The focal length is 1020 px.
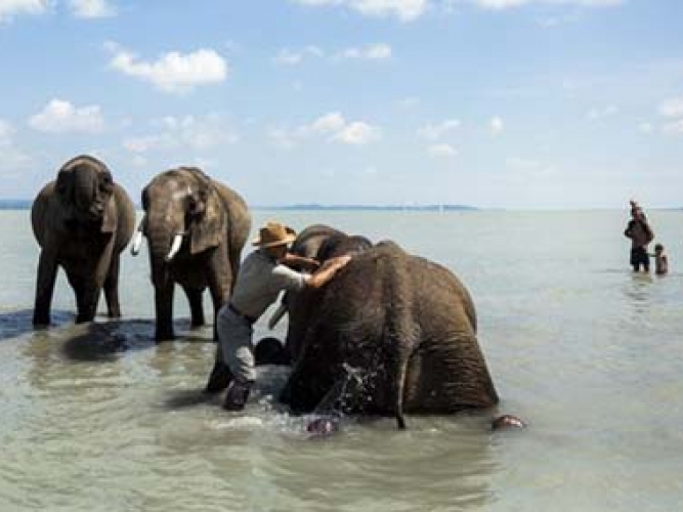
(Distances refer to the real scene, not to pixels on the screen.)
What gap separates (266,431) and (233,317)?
1356 millimetres

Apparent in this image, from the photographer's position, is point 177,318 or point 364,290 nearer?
point 364,290

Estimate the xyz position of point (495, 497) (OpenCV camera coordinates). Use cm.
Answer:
(99, 156, 659)

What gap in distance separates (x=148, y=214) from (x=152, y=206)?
10 cm

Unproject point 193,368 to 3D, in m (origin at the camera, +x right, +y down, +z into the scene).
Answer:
(-1.66, 1.25, 11.36)

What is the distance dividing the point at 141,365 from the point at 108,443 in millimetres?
3788

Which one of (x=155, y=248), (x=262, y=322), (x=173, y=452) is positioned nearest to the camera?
(x=173, y=452)

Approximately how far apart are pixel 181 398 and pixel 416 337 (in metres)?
2.51

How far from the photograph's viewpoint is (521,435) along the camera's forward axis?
818cm

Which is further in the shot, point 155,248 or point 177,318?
point 177,318

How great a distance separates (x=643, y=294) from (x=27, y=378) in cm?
1423

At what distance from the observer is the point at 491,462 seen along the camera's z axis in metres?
7.38

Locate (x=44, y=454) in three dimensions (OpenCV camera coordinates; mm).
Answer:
(-2183, 1457, 7475)

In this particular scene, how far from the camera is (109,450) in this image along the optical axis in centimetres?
759

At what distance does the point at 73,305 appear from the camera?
760 inches

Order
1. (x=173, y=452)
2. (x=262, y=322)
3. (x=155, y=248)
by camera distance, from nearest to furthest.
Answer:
(x=173, y=452) < (x=155, y=248) < (x=262, y=322)

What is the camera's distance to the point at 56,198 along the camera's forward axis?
553 inches

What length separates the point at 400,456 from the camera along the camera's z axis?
743 cm

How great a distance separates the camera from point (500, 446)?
7800 millimetres

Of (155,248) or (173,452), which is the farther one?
(155,248)

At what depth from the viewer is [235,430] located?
816 centimetres

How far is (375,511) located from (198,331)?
859 centimetres

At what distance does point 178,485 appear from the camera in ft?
21.9
